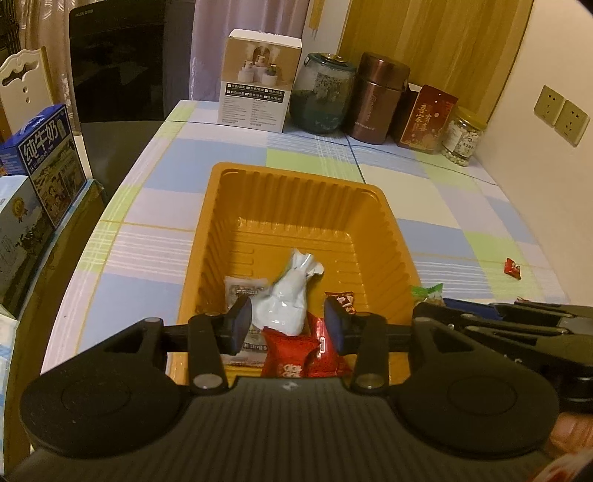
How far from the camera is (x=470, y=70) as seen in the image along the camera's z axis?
51.8 cm

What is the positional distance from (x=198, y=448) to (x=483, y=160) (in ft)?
3.01

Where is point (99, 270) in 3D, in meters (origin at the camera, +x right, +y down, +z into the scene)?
(-0.208, 0.039, 0.253)

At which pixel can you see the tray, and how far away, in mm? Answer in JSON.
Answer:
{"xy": [297, 185], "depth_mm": 327}

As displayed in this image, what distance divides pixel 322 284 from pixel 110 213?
0.929 feet

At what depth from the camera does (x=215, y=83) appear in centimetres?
132.6

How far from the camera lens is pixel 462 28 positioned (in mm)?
434

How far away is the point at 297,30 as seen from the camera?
1080mm

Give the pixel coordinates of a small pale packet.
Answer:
(243, 291)

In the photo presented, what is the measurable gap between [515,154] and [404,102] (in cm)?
36.2

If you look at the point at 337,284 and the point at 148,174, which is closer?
the point at 337,284

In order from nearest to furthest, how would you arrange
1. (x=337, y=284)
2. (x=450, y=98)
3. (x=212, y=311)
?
(x=212, y=311) < (x=337, y=284) < (x=450, y=98)

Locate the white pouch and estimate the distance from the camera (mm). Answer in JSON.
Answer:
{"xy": [287, 297], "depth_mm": 241}

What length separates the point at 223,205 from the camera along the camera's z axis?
30.1 centimetres

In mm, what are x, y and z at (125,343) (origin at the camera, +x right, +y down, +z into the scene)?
(-54, 36, 74)

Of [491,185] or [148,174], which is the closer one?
[148,174]

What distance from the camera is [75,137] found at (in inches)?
24.46

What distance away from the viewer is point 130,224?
11.99 inches

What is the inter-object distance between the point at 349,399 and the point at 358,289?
10.39 inches

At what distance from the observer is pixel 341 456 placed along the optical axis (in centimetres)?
3.8
